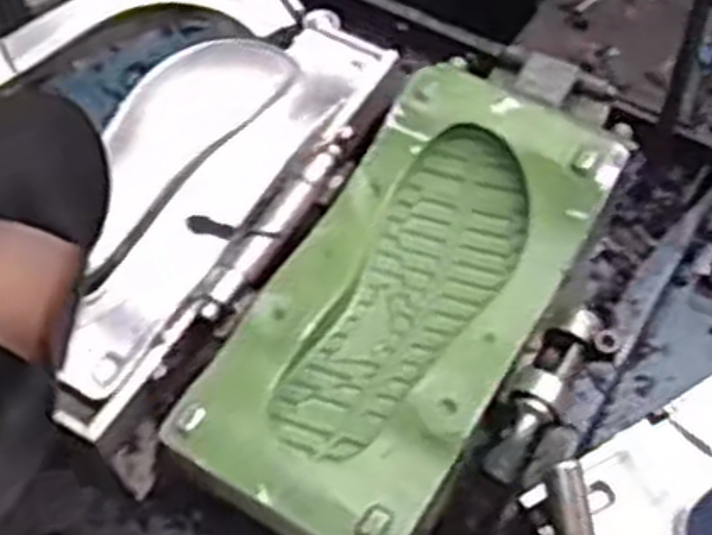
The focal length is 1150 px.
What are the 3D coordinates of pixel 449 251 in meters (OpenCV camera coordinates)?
(0.067, -0.012, 0.832)

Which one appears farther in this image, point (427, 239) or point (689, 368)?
point (689, 368)

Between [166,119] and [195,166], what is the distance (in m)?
0.054

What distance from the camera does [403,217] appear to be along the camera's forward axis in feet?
2.784

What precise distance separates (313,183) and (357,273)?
0.071 metres

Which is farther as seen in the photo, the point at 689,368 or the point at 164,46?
the point at 164,46

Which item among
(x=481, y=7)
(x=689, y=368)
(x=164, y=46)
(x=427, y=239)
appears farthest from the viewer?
(x=481, y=7)

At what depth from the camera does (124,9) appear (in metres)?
0.930

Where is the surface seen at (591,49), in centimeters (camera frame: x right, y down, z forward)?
(26.4, -24.4, 128.1)

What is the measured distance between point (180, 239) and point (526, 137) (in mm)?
258

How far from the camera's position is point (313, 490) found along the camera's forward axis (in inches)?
29.21

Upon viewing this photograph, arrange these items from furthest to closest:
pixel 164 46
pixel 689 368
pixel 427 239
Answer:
pixel 164 46 → pixel 689 368 → pixel 427 239

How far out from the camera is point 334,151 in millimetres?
843

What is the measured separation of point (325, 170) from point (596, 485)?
0.944 feet

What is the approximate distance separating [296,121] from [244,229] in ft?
0.334

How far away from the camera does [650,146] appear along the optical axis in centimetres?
102.9

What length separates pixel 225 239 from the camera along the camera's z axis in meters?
0.803

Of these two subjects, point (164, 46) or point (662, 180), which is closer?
point (662, 180)

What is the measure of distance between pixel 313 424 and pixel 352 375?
0.140 ft

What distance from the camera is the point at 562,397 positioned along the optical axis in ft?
2.345

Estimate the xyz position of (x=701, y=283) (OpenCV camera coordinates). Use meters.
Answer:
(0.286, 0.013, 0.961)

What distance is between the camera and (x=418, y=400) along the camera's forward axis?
29.46 inches

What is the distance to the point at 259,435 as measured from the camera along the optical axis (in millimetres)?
753
